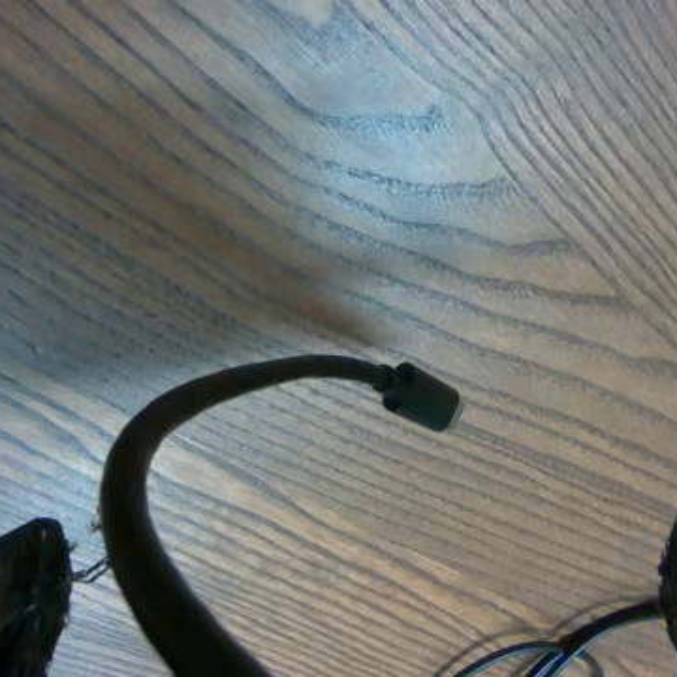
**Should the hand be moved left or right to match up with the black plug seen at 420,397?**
right

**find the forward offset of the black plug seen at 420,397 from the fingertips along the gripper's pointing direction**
about 10.2 centimeters

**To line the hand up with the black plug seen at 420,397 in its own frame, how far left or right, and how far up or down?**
1.6 centimeters to the right; 3.3 centimeters down

